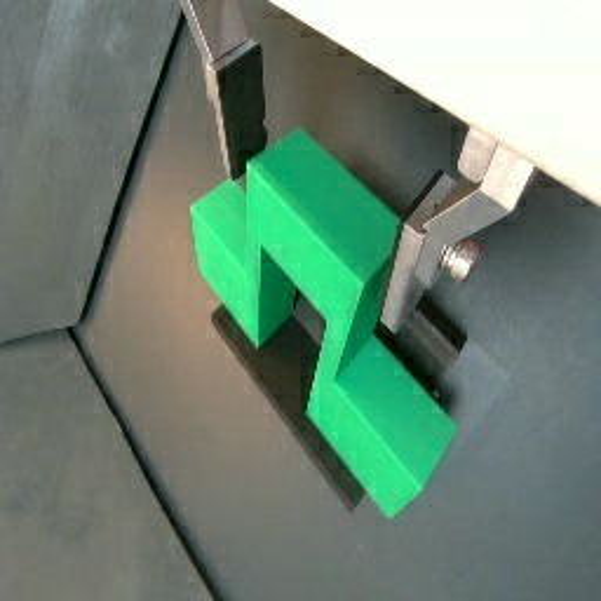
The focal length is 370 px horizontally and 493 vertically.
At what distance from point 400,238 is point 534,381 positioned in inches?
4.68

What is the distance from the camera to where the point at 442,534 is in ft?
0.665

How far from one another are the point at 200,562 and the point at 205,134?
0.254m

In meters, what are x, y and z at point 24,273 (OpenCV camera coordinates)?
(-0.244, -0.018, 0.328)

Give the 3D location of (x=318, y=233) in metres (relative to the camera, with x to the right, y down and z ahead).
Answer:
(0.009, -0.018, 0.132)

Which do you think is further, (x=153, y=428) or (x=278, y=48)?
(x=153, y=428)

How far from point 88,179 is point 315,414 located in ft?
0.816

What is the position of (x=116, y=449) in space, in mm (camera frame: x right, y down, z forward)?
(-156, 99, 320)

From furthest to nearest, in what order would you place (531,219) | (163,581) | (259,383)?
1. (163,581)
2. (259,383)
3. (531,219)

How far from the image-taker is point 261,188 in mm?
145

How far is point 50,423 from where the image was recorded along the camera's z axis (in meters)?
0.327

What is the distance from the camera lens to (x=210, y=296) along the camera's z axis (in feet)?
0.917

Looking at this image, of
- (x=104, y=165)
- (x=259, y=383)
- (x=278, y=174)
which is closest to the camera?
(x=278, y=174)

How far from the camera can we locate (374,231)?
0.135m

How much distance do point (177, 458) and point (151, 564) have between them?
0.062 meters

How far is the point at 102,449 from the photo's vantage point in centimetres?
32.0

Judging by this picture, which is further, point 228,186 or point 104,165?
point 104,165

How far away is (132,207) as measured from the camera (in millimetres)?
319

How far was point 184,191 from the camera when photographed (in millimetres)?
289

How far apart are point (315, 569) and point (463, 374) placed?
0.453ft

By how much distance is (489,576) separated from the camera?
0.192 meters

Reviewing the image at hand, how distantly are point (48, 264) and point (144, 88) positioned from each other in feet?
0.494
